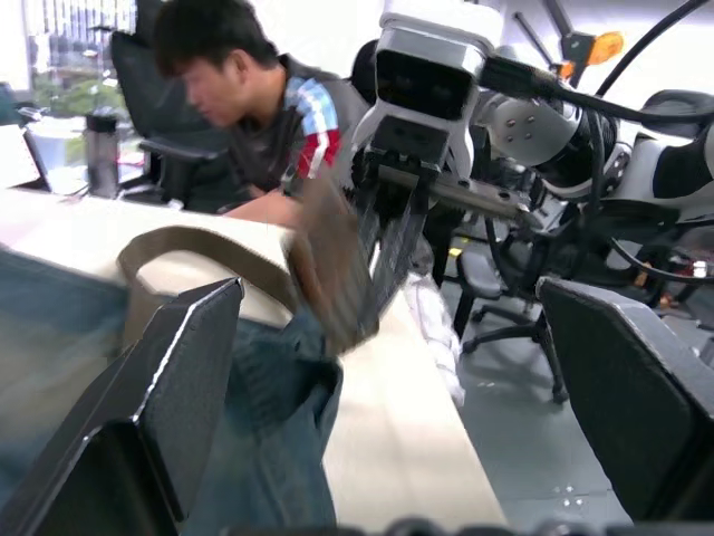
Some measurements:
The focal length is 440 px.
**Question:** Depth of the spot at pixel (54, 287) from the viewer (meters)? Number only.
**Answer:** 0.345

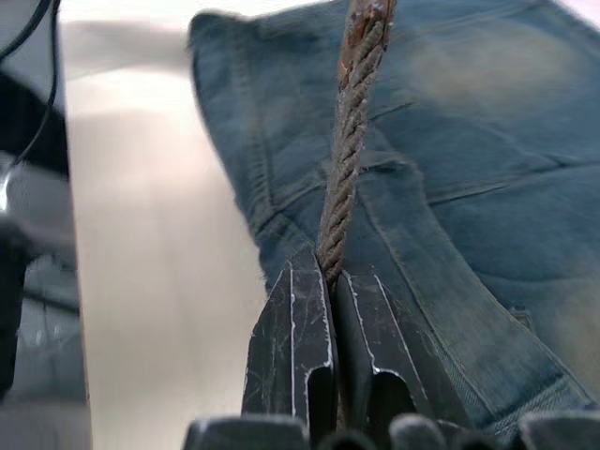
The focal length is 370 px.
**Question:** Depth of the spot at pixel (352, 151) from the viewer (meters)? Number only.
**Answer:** 0.084

